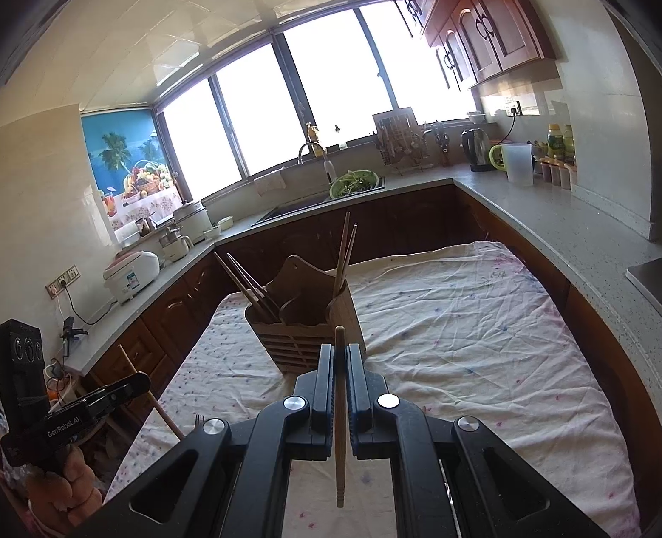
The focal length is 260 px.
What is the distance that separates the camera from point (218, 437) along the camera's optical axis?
55 millimetres

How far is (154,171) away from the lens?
6.026 feet

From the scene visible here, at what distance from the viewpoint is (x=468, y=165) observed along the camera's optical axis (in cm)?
130.6

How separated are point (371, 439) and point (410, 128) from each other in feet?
5.519

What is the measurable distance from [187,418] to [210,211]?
2.063 meters

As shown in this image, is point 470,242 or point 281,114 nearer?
point 470,242

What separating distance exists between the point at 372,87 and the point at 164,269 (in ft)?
6.258

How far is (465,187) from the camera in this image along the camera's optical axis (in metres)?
0.935

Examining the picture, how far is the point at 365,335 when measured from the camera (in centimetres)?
44.9

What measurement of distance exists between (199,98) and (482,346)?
2.633 meters

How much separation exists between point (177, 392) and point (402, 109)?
1777mm

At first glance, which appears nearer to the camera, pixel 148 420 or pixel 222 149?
pixel 148 420

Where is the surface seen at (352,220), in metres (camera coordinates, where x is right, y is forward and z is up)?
(0.113, 1.345, 0.251)

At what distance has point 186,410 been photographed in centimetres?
39.4

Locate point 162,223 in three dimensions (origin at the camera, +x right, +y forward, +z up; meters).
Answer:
(-1.416, 1.845, 0.401)

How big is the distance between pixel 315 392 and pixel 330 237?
1.346 m

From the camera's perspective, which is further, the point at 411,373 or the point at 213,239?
the point at 213,239

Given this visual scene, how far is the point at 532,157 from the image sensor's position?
2.381ft

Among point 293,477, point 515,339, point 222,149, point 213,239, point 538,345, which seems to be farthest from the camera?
point 222,149

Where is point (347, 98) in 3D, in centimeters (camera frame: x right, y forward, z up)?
(11.5, 166.3, 128.6)

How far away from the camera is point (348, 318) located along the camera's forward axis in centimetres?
35.1

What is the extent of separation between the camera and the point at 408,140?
1412mm

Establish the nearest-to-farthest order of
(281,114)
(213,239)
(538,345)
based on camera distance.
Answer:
(538,345) < (213,239) < (281,114)
